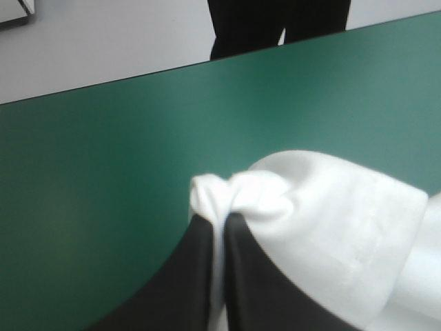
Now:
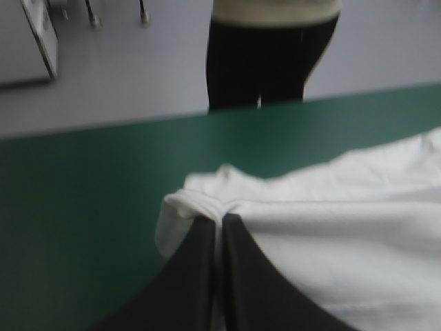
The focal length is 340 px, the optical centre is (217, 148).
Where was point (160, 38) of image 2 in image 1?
out of view
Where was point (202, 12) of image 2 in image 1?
out of view
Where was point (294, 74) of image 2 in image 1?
out of view
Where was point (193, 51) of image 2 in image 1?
out of view
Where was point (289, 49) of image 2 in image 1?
out of view
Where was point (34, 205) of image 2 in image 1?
out of view
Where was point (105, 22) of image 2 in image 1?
out of view
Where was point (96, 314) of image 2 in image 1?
out of view
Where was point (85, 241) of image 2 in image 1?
out of view
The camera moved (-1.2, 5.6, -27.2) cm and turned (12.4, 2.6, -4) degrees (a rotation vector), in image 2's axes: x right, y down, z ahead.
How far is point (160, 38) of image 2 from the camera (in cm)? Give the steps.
In image 1: out of view, so can't triangulate
Depth ≈ 233.9 cm
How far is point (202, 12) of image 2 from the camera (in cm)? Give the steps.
In image 1: out of view, so can't triangulate
Depth ≈ 259.9 cm
